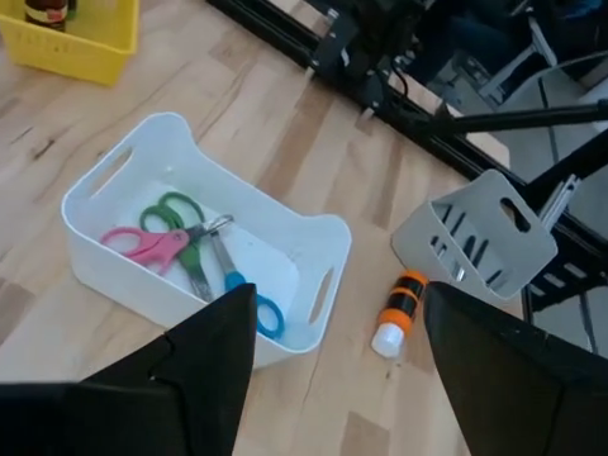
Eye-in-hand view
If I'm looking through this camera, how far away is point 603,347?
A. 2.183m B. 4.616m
A

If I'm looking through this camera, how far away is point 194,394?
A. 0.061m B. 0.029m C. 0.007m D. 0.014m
A

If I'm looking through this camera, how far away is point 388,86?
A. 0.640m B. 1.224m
A

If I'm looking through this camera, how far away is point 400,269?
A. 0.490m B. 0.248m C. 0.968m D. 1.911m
A

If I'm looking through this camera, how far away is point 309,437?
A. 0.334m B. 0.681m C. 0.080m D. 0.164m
A

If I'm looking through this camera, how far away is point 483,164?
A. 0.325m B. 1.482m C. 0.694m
C

